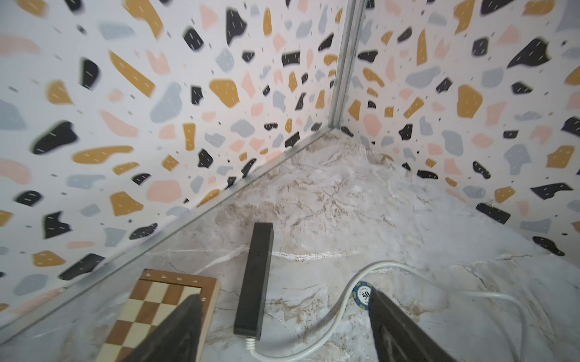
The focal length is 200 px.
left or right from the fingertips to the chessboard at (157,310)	left
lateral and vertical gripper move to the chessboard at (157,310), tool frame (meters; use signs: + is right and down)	[-0.183, 0.187]
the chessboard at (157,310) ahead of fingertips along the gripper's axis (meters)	0.122
